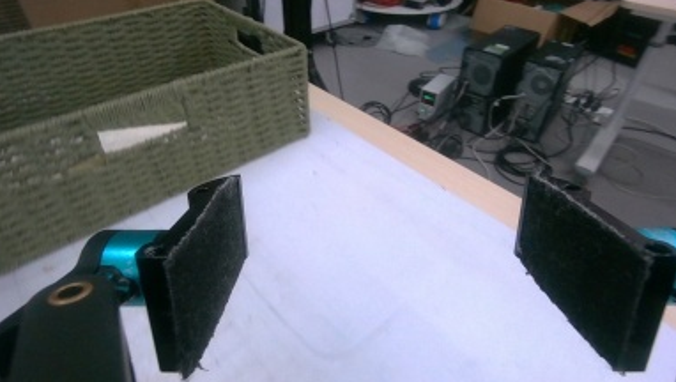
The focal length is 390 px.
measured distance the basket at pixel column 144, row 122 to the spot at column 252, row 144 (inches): 4.9
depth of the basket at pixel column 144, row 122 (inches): 14.3
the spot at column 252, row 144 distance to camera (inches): 18.0
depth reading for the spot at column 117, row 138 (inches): 13.9
